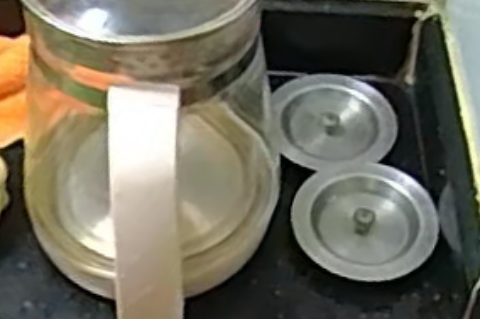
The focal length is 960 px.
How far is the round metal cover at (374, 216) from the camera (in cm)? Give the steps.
Opposite edges: (291, 224), (439, 224)
Real size ≈ 8.7 cm
Size in the image = 439 - 291 = 148 px
Depth = focal length * real size / size in the image = 960 * 8.7 / 148 = 56.4 cm
